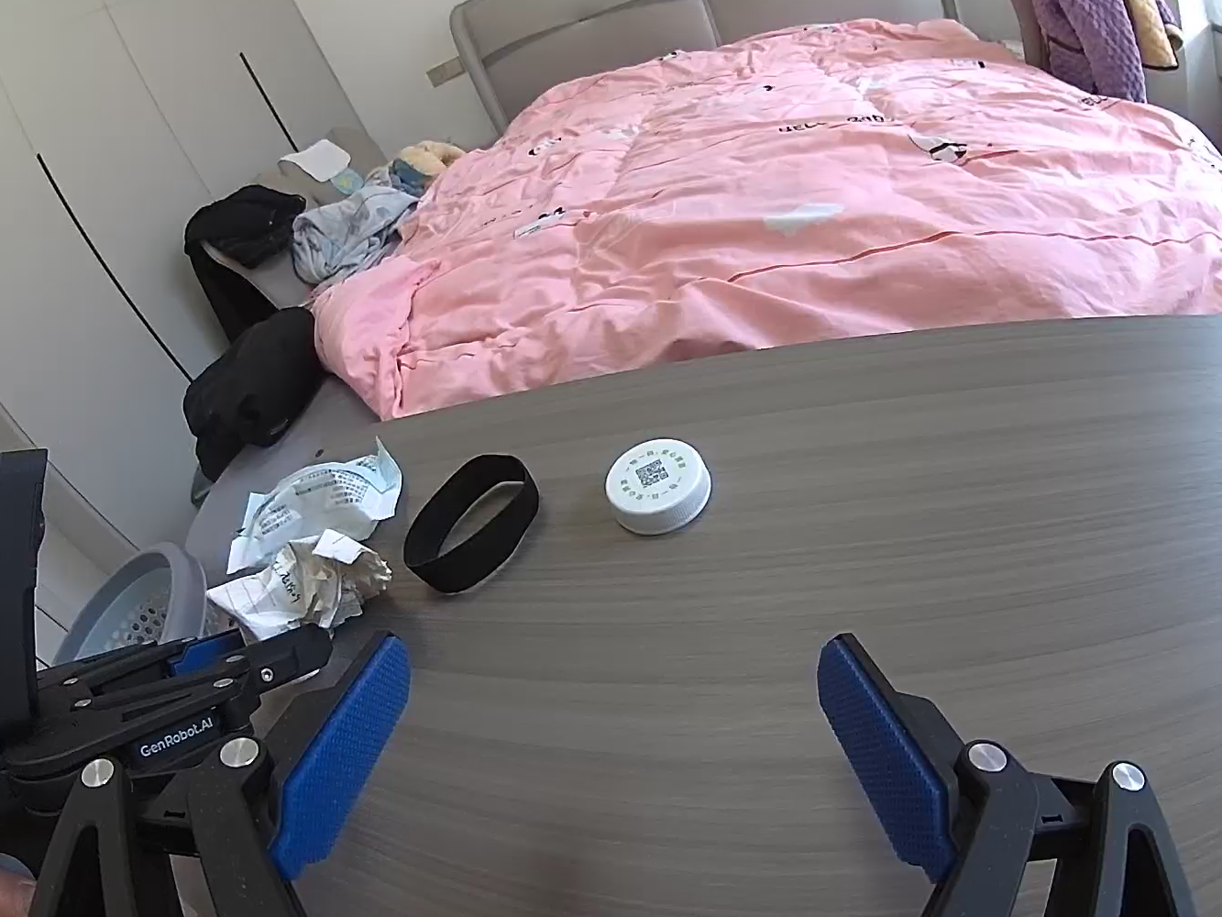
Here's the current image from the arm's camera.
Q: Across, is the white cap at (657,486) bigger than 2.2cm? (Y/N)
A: Y
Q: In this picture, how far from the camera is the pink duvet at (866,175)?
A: 52.9cm
